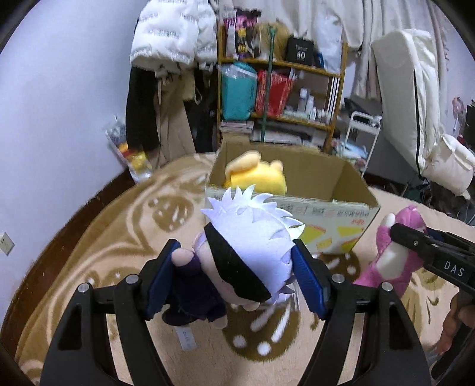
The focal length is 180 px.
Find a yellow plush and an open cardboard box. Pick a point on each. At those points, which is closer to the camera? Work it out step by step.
Yellow plush: at (255, 175), depth ≈ 19.2 cm
Open cardboard box: at (350, 190), depth ≈ 28.6 cm
Comparison: 19.2 < 28.6
Closer to the camera: yellow plush
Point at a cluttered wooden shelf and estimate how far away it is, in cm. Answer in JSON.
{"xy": [279, 98], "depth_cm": 88.6}
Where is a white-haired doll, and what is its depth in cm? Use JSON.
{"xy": [252, 237], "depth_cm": 9.9}
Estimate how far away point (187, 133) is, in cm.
100.3
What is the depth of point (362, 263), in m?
0.250
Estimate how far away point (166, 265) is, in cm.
8.8
